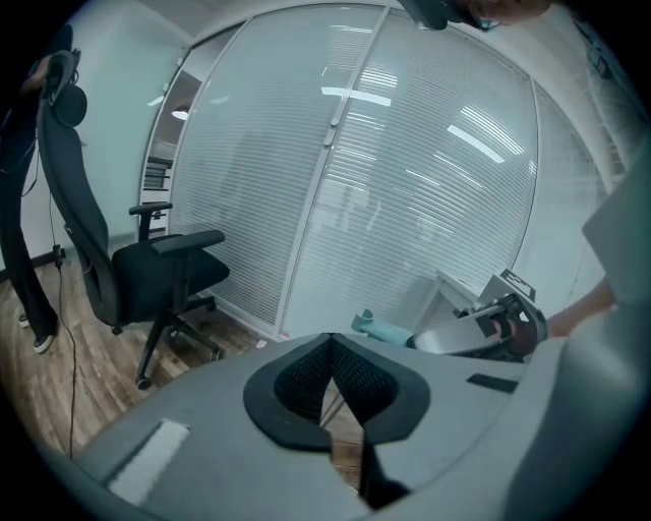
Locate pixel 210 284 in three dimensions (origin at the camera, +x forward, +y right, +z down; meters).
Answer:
(0.557, -0.498, 0.103)

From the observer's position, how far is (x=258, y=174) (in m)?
0.657

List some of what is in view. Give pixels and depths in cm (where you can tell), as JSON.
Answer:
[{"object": "black office chair", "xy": [152, 275]}, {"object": "teal handle", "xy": [382, 329], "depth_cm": 14.0}]

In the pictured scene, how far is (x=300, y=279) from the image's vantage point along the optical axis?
75.5cm

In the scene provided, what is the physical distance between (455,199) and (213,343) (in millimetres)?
1324

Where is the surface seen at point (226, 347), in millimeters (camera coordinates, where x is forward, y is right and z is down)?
(695, -560, 486)

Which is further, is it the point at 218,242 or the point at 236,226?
the point at 236,226

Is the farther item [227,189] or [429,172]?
[227,189]

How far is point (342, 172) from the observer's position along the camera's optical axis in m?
0.593

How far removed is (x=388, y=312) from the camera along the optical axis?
0.700 meters

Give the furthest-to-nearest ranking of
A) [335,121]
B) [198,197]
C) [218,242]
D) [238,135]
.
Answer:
[198,197], [238,135], [335,121], [218,242]

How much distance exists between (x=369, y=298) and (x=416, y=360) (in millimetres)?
676

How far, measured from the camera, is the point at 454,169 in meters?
0.492

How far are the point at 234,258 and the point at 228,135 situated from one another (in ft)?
2.317

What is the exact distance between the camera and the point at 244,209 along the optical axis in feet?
2.351

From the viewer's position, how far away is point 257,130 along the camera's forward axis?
0.594m

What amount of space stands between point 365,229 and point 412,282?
32.5 cm

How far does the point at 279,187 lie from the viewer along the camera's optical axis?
65.9cm
